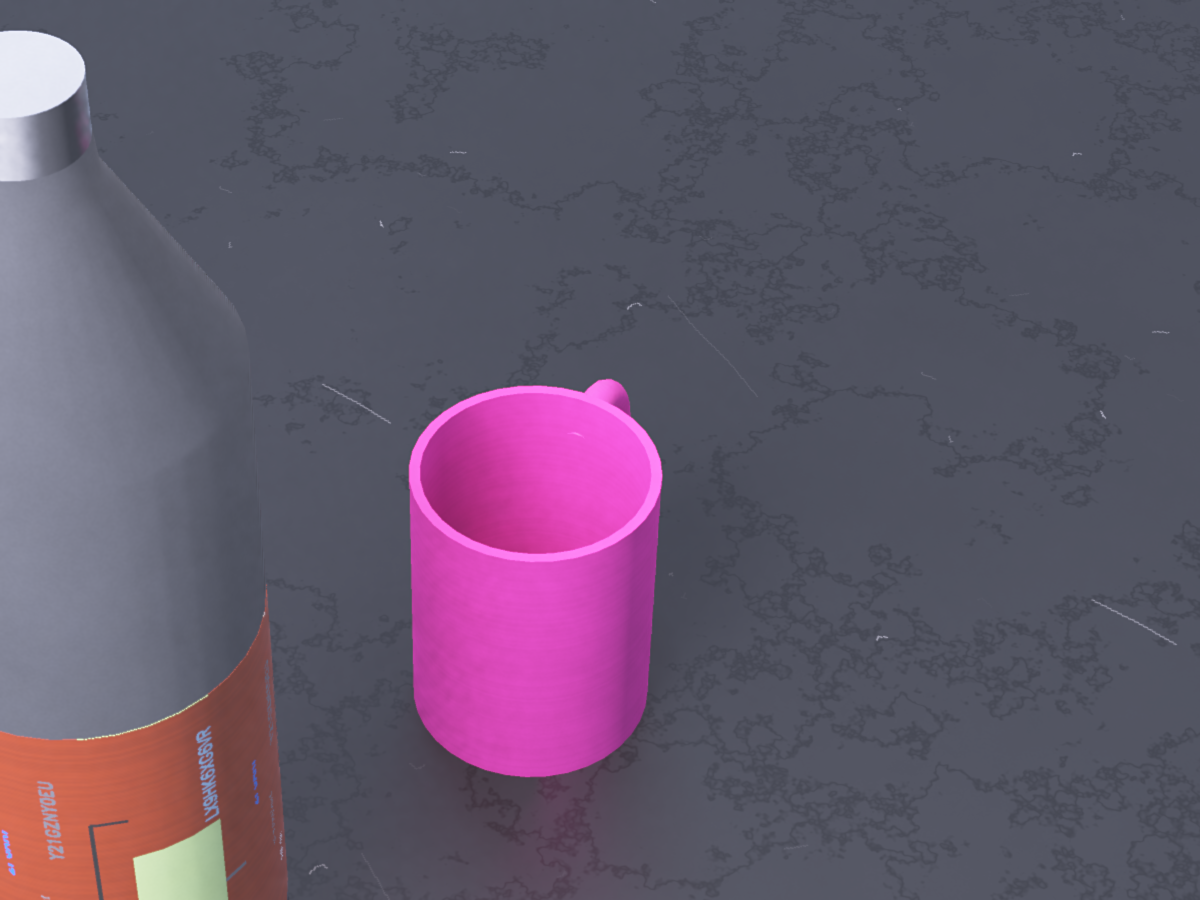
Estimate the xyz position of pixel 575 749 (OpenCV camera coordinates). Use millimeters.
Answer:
(-7, 90, 829)

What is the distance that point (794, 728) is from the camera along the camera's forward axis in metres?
0.85

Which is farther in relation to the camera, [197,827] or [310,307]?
[310,307]

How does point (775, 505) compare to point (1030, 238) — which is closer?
point (775, 505)

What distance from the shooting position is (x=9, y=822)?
0.66 metres

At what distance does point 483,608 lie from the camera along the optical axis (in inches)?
30.97

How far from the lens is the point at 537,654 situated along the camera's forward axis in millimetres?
796

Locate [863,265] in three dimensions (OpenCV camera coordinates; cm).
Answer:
(9.7, -6.8, 101.4)

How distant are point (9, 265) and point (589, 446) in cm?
28.8

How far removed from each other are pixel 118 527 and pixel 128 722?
0.06 meters

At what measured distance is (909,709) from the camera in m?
0.86

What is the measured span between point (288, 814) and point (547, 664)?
0.303 feet

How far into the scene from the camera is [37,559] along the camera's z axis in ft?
1.96

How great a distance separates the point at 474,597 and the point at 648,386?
0.20 meters

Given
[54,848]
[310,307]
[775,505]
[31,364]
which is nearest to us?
[31,364]

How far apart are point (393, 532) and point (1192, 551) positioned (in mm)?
263

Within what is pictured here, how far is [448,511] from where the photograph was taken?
2.744 ft

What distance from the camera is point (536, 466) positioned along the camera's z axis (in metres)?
0.84

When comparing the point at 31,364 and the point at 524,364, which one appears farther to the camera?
the point at 524,364

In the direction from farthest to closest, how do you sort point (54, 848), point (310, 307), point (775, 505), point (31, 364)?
point (310, 307), point (775, 505), point (54, 848), point (31, 364)

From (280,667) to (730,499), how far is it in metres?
0.16

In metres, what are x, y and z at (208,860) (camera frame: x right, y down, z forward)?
(-0.097, 0.102, 0.687)

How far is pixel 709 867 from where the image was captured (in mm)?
811
